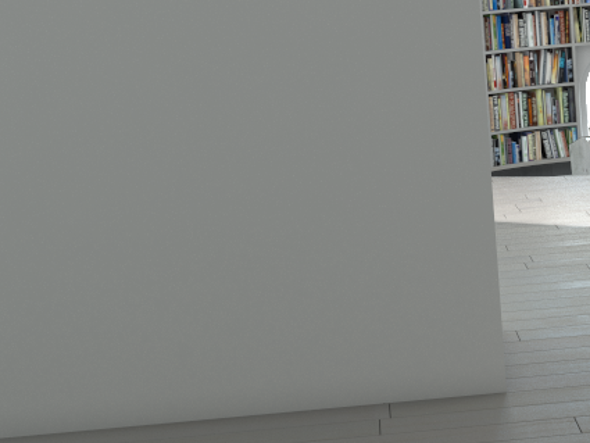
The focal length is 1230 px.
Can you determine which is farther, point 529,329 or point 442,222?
point 529,329

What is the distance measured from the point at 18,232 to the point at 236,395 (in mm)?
820

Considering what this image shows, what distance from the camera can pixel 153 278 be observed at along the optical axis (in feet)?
12.5

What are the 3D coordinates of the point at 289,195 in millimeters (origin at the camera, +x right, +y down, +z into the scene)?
(-16, -81, 3753)

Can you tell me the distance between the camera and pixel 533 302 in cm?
482

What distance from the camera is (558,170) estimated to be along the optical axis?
466 inches

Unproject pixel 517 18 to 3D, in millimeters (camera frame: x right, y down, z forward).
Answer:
(2125, -1941, 11586)

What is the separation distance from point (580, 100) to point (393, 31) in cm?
895

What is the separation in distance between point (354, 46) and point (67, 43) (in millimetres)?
848

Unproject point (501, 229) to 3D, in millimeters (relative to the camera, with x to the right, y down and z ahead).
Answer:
(1050, 46, 6224)

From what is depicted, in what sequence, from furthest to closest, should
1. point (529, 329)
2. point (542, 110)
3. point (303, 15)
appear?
1. point (542, 110)
2. point (529, 329)
3. point (303, 15)

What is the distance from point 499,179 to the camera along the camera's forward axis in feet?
25.4

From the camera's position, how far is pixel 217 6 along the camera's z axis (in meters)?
3.66

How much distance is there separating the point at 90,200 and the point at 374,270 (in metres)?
0.88

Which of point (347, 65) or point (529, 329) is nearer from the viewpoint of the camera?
point (347, 65)

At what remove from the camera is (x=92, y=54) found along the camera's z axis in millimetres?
3706

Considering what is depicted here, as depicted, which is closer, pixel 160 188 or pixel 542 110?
pixel 160 188

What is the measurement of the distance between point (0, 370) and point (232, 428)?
729 millimetres

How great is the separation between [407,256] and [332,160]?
37cm

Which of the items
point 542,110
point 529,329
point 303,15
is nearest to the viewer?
point 303,15

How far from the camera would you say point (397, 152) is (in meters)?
3.71

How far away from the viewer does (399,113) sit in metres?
3.69

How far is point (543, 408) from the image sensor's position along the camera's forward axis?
3.65 m
